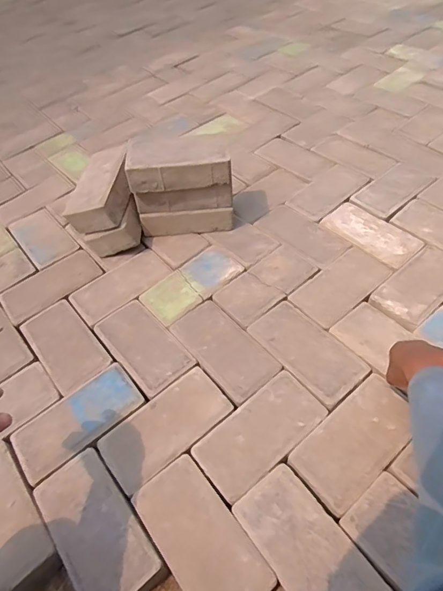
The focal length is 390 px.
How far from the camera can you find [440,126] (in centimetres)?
111.0

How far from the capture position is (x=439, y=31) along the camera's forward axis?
1540 mm

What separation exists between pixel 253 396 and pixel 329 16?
71.50 inches

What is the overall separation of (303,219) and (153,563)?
727mm

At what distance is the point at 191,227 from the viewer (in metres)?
0.903

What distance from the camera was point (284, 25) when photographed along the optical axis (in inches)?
66.57

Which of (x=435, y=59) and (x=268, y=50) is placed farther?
(x=268, y=50)

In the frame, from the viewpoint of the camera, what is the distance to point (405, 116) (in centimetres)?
115.9

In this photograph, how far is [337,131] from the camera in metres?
1.153

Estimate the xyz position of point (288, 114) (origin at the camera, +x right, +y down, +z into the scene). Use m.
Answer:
(0.210, -0.565, 1.232)

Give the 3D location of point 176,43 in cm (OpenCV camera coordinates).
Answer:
(-19.1, -107.4, 168.1)

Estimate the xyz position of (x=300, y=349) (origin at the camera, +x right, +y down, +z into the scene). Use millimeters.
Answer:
(142, 97, 706)

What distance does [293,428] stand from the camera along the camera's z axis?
0.619 metres

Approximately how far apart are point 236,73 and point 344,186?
0.747 meters

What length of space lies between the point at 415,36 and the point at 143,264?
146.4 cm

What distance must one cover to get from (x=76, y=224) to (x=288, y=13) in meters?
1.589

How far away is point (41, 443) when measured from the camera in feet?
2.120

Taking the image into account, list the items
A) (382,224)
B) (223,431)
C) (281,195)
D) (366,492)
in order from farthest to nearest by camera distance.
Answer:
1. (281,195)
2. (382,224)
3. (223,431)
4. (366,492)

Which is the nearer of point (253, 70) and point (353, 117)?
point (353, 117)

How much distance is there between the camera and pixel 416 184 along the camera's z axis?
95.3 centimetres

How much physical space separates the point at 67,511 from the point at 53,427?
0.453 ft

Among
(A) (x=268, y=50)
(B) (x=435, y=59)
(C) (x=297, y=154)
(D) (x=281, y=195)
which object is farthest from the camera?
(A) (x=268, y=50)

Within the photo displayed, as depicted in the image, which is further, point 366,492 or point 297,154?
point 297,154
